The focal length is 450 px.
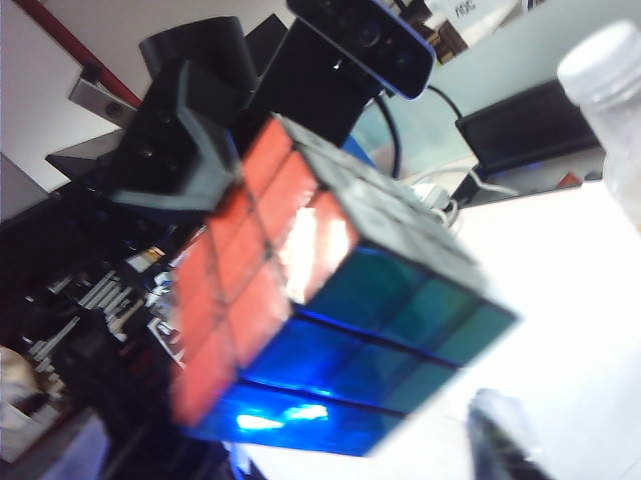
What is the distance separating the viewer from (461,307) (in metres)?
0.10

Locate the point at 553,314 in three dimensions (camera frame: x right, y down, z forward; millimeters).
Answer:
(202, 68, 407)

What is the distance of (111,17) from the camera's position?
384.7cm

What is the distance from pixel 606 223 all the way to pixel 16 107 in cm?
396.7

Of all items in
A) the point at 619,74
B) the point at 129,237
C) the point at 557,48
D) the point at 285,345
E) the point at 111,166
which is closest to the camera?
the point at 285,345

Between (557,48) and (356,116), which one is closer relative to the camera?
(356,116)

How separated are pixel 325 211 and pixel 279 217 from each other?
0.63 inches

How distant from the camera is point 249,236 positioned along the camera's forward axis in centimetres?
10.9

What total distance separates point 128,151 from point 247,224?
0.301ft

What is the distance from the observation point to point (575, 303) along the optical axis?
398mm

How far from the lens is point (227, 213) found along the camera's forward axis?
0.407 feet

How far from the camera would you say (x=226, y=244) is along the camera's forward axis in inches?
4.60

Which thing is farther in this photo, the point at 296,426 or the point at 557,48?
the point at 557,48

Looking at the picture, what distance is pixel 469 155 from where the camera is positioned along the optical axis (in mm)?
821

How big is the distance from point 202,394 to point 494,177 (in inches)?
27.83

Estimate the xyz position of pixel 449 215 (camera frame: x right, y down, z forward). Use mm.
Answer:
(187, -35, 693)

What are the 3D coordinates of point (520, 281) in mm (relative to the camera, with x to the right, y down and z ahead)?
(200, 44, 472)

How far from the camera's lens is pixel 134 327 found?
10.013ft

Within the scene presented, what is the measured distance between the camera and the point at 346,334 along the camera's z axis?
91 mm

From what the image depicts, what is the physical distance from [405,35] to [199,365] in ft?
0.53

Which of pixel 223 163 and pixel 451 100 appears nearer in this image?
pixel 223 163

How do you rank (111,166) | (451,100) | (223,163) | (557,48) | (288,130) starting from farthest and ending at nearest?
1. (451,100)
2. (557,48)
3. (111,166)
4. (223,163)
5. (288,130)

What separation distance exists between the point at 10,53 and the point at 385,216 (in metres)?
4.20
